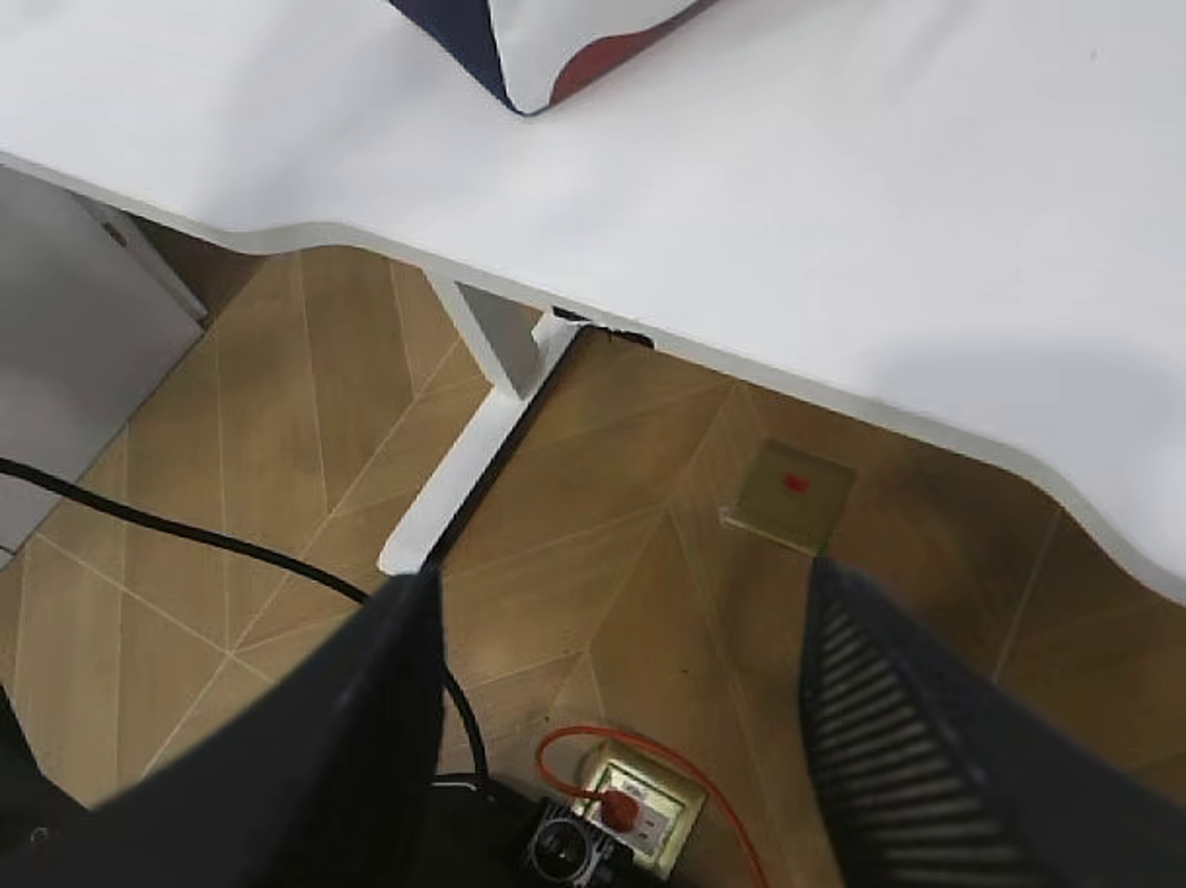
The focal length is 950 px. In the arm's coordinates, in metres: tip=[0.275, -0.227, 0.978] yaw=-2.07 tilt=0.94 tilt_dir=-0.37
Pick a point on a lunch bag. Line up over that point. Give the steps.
Lunch bag: at (567, 39)
Where the gripper would land: (723, 811)
Gap right in the picture ≈ -0.045 m
Gap up in the picture ≈ 0.319 m
Picture right, in the arm's axes = (cos(yaw), sin(yaw)) = (cos(-2.07), sin(-2.07)) = (-0.479, -0.878)
Picture up, in the arm's axes = (-sin(yaw), cos(yaw)) = (0.878, -0.479)
Move = gap right · picture right + gap up · picture up = -0.045 · (-0.479, -0.878) + 0.319 · (0.878, -0.479) = (0.302, -0.113) m
New position = tip + move = (0.275, -0.227) + (0.302, -0.113) = (0.577, -0.340) m
Length of the move = √(0.302² + (-0.113)²) = 0.322 m
Lined up already (within 0.02 m)? 0.322 ≥ 0.02, so no
